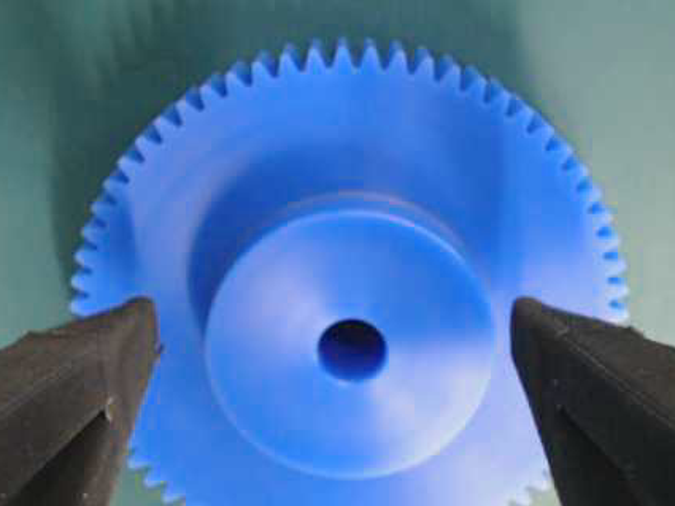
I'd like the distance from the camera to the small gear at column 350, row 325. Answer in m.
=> 0.188 m
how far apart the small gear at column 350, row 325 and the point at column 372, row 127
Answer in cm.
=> 3.7 cm
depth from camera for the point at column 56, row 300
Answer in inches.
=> 7.9 in
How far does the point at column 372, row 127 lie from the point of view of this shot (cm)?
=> 17.7 cm
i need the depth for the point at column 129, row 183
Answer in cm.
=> 18.0 cm
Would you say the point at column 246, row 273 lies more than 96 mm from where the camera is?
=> yes
